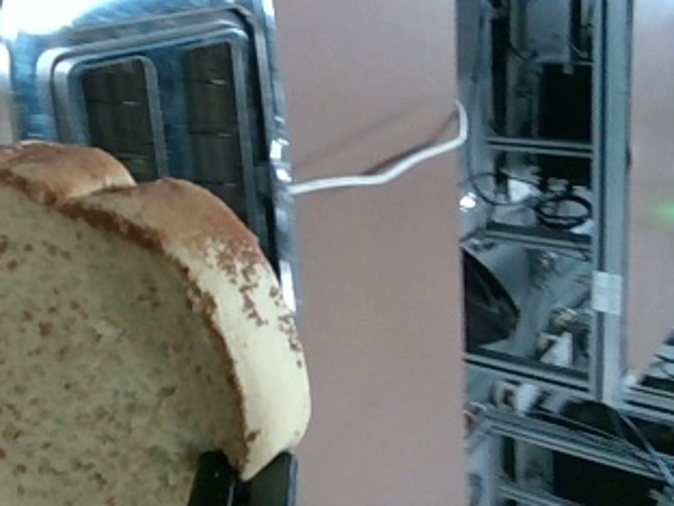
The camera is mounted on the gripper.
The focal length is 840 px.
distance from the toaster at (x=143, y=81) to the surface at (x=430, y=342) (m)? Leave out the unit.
0.670
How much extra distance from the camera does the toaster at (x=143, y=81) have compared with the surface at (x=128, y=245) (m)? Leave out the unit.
0.174
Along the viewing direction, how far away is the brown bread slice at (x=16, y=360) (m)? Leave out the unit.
0.172
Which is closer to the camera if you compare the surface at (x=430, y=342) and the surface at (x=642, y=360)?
surface at (x=430, y=342)
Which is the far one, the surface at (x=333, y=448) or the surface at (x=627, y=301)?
surface at (x=627, y=301)
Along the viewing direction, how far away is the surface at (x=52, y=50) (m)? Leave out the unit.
0.286
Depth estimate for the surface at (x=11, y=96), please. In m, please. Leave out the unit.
0.278
